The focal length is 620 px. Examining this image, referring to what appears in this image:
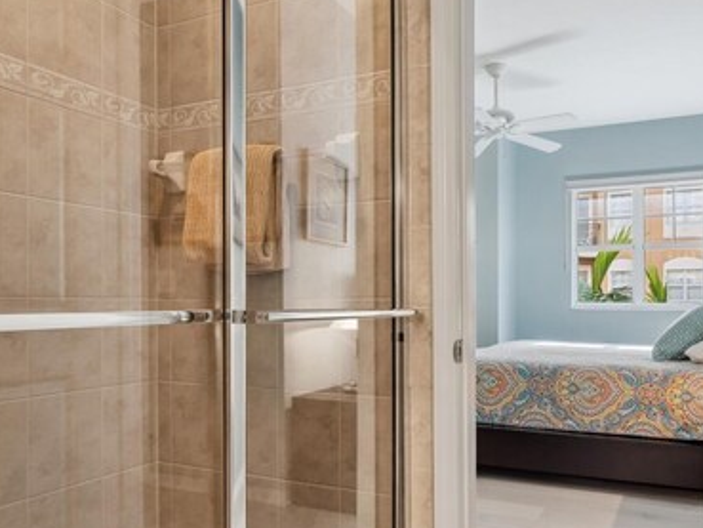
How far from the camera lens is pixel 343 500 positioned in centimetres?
133

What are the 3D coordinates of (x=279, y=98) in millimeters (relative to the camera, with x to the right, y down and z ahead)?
(-124, -302, 1224)

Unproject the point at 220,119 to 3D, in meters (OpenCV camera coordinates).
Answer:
(-0.20, -0.23, 1.09)

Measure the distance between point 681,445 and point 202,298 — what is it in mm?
2576

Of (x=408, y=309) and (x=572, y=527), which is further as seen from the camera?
(x=572, y=527)

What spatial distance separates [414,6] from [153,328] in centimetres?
94

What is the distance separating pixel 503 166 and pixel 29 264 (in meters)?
5.37

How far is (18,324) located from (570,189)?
565 cm

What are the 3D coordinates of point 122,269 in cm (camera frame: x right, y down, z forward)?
(-37, 1, 113)

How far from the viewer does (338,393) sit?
1328 mm

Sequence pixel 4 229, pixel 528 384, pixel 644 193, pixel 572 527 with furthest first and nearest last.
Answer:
pixel 644 193
pixel 528 384
pixel 572 527
pixel 4 229

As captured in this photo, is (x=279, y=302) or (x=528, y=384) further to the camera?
(x=528, y=384)

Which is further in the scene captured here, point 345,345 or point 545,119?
point 545,119

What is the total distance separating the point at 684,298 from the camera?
210 inches

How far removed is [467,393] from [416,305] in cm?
24

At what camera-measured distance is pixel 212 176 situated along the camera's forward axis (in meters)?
1.08

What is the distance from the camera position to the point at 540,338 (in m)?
5.91

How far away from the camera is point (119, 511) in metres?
1.16

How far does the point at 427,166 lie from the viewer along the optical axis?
4.71 ft

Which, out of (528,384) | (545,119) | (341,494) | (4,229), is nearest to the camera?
(4,229)

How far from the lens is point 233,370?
3.47 ft

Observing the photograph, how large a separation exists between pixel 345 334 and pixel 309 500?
344 mm

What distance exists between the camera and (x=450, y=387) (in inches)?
54.6
